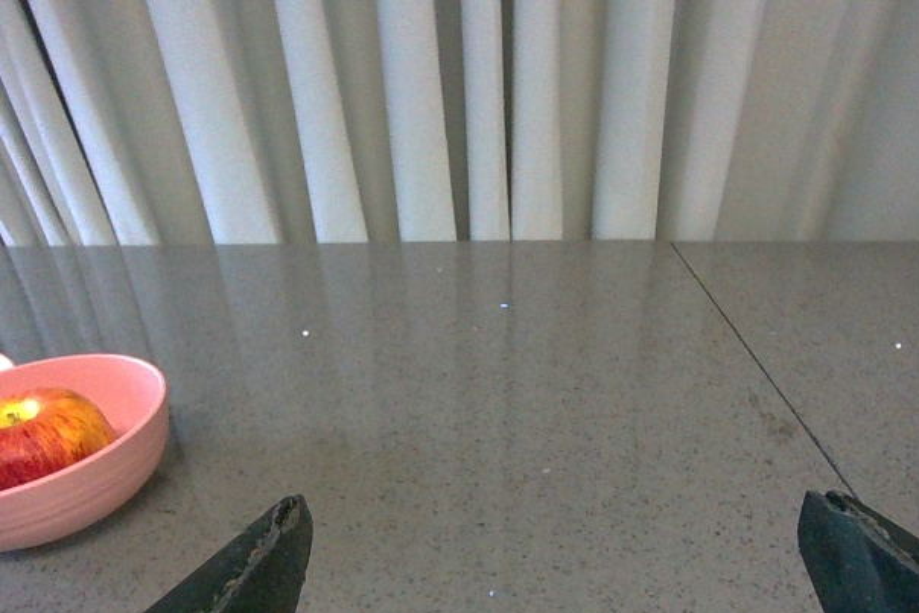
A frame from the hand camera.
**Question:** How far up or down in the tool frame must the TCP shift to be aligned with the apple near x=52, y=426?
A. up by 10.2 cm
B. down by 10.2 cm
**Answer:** B

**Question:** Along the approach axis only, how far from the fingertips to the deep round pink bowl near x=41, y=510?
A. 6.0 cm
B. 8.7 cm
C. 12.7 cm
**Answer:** C

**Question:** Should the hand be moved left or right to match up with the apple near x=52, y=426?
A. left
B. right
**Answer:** A

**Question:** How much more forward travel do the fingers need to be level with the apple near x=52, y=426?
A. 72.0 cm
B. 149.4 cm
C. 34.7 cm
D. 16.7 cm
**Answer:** D

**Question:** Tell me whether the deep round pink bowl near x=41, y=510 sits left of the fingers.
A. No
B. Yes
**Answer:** B

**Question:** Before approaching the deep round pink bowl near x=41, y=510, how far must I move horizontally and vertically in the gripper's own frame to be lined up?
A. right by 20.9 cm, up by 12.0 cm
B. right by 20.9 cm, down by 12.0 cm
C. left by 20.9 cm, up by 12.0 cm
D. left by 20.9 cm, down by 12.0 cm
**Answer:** D

